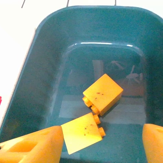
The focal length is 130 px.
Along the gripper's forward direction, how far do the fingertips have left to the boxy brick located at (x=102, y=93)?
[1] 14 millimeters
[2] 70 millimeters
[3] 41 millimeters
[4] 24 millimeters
[2] 70 millimeters
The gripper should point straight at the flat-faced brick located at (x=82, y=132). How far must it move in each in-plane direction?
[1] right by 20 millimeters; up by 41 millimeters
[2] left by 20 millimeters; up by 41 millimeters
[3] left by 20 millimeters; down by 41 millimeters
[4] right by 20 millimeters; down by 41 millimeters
[3] left by 20 millimeters; down by 41 millimeters
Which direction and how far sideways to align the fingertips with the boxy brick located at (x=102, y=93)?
Right by 2 millimeters
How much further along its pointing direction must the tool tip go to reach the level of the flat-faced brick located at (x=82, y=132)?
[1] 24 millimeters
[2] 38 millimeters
[2] 38 millimeters
